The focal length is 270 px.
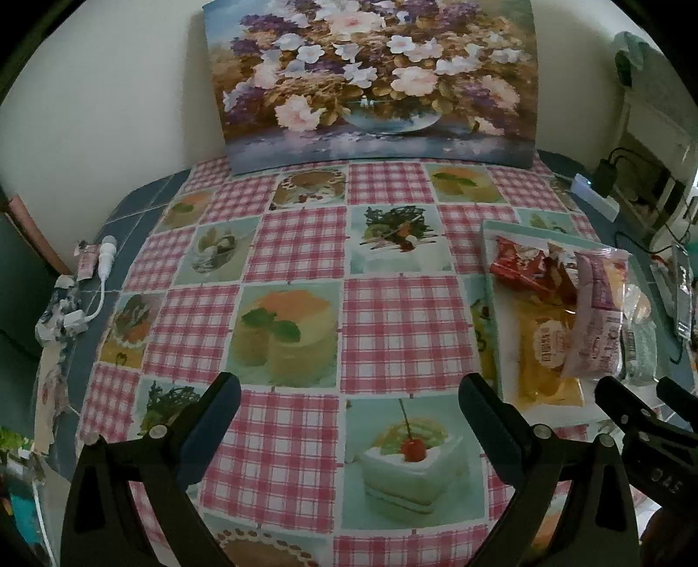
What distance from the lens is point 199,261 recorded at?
329 millimetres

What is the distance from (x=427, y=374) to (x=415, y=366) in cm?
1.3

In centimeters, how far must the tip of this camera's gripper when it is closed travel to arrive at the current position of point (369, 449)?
10.5

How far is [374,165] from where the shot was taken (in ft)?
1.331

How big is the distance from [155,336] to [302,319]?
0.645 feet

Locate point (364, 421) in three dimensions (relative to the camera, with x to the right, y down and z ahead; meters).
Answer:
(0.014, 0.100, 0.203)

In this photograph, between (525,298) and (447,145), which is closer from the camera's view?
(525,298)

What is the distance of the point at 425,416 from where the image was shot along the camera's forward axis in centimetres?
19.9

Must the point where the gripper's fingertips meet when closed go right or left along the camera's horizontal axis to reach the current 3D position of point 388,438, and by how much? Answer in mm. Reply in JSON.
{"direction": "right", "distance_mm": 33}

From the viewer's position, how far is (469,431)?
18.5 centimetres

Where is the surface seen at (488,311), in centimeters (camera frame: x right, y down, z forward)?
(14.2, 1.2, 24.2)

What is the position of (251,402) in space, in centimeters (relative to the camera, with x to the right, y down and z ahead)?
(-8.7, 9.4, 22.0)

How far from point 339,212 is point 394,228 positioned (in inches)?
3.10

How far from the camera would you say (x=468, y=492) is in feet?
0.505

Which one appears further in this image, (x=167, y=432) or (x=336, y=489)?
(x=336, y=489)

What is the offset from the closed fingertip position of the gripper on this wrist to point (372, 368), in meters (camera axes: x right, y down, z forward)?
(0.022, 0.026, 0.097)

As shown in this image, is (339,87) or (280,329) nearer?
(280,329)

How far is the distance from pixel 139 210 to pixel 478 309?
0.695 metres

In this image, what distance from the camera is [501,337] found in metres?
0.223

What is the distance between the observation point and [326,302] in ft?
0.884

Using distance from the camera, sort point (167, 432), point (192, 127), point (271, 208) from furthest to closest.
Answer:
1. point (192, 127)
2. point (271, 208)
3. point (167, 432)

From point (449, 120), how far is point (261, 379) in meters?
0.471

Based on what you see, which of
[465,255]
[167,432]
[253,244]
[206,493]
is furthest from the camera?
[253,244]

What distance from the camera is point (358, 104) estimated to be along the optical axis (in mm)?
355

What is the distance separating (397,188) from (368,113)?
0.496ft

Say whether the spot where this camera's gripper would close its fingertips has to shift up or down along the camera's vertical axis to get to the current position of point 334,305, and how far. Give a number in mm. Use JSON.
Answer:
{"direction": "up", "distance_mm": 29}

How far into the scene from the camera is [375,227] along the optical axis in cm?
32.3
